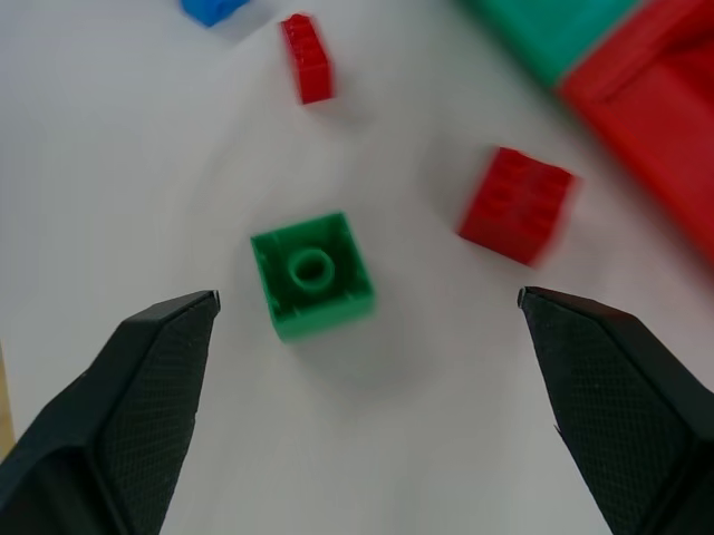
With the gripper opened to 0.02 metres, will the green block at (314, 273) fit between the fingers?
No

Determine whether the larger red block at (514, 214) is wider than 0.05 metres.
No

